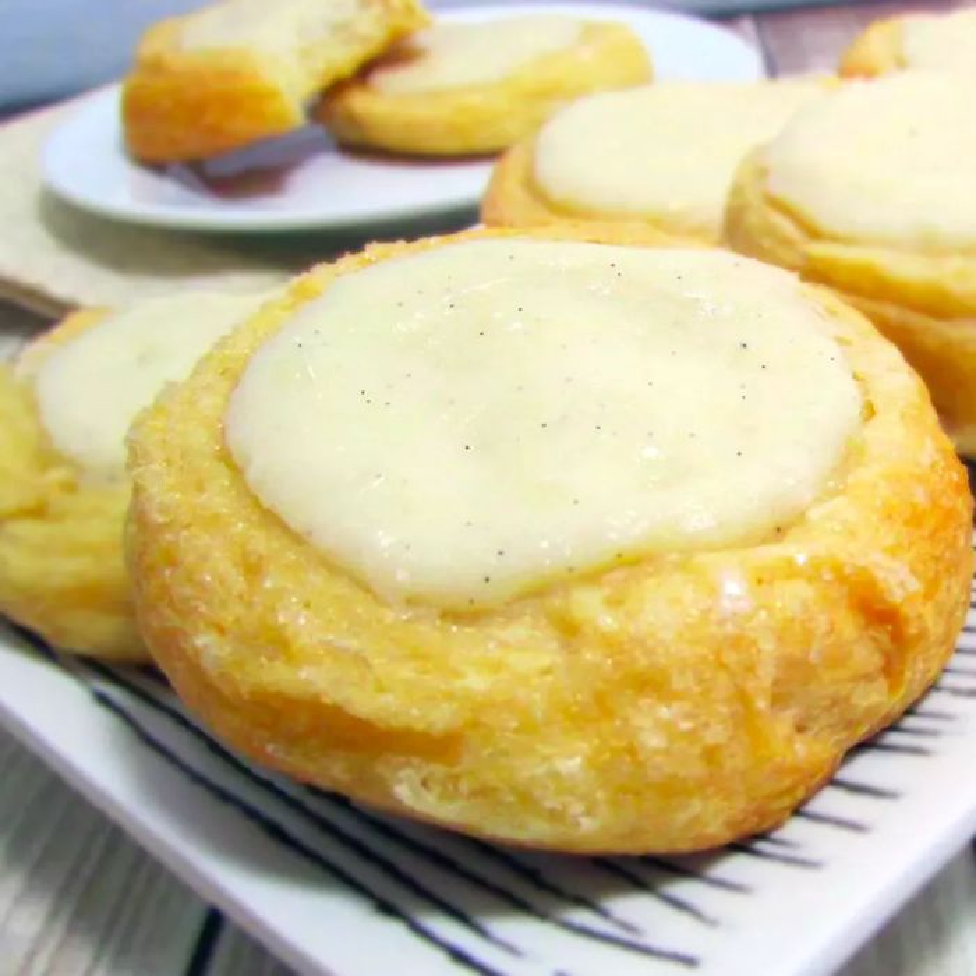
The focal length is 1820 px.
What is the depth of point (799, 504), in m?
0.205
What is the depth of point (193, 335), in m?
0.274
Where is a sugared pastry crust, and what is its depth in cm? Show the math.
Position in the image: (583, 594)
Edge pixels: (137, 524), (966, 552)
Span in the image = √((966 − 137)² + (552 − 524)²) = 829 px
Actual span ≈ 9.3 cm
Depth = focal length × actual span / span in the image = 1820 × 9.3 / 829 = 20.4 cm
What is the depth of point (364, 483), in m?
0.205
